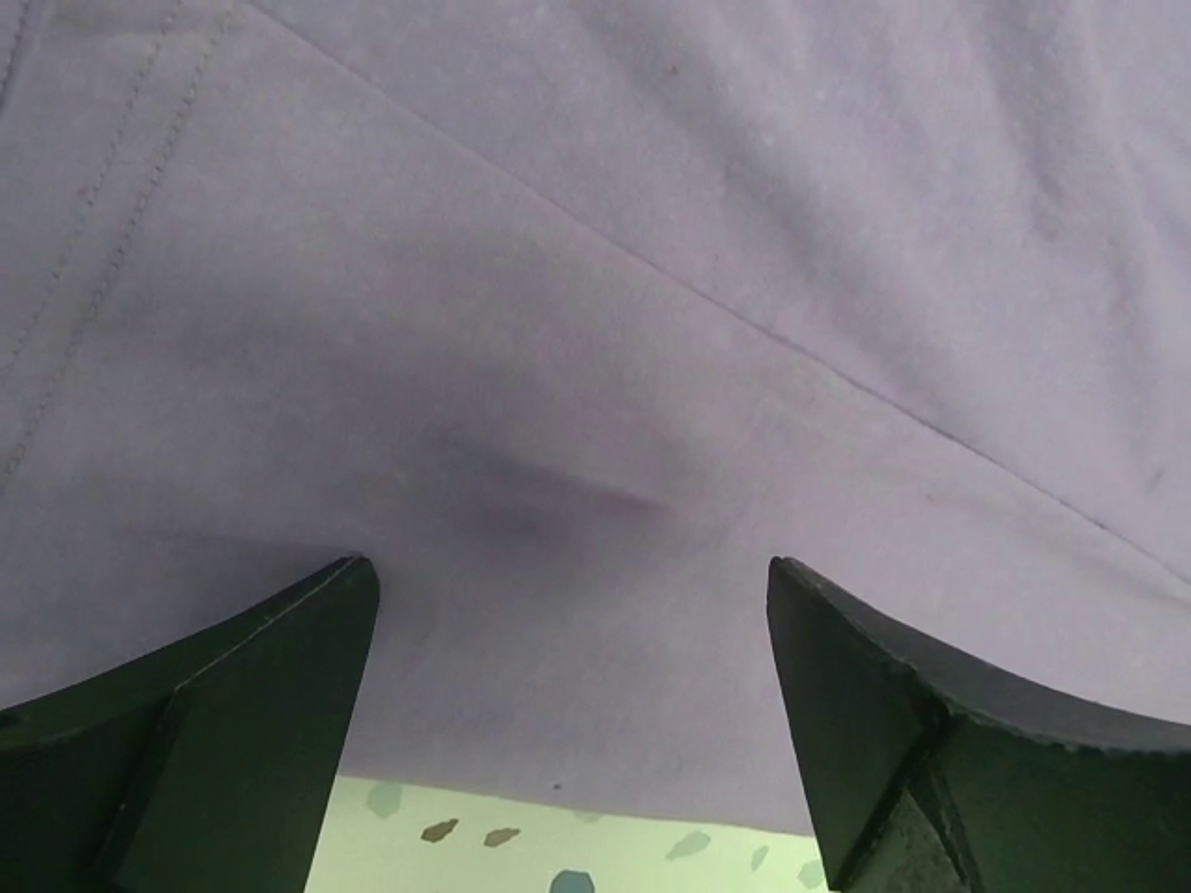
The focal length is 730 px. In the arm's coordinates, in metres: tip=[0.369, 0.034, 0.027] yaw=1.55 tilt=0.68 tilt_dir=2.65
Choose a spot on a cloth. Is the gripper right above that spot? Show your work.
Cloth: pixel (652, 279)
Spot straight below the gripper: (542, 541)
Error right in the picture ≈ 0.025 m
Error up in the picture ≈ 0.058 m
Picture right, in the arm's axes = (cos(yaw), sin(yaw)) = (cos(1.55), sin(1.55)) = (0.021, 1.000)
Picture up, in the arm's axes = (-sin(yaw), cos(yaw)) = (-1.000, 0.021)
Move = error right × picture right + error up × picture up = 0.025 × (0.021, 1.000) + 0.058 × (-1.000, 0.021) = (-0.057, 0.026) m
New position = tip + move = (0.369, 0.034) + (-0.057, 0.026) = (0.312, 0.060) m
Distance to move = √((-0.057)² + 0.026²) = 0.063 m
Lined up (within 0.02 m)? 0.063 ≥ 0.02, so no
